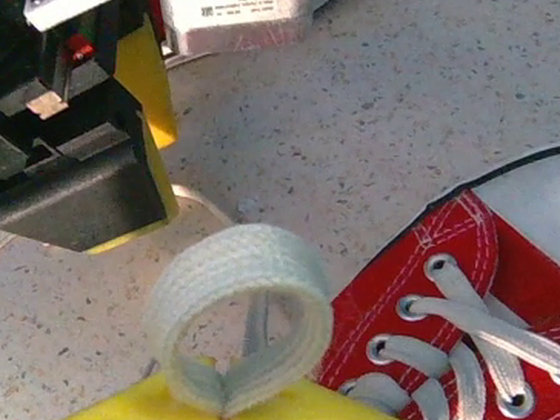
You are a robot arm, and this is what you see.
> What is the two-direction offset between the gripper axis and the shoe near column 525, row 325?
Move 8.2 centimeters to the right and 3.8 centimeters down.
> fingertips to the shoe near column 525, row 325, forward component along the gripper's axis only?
6.0 centimeters in the pointing direction.
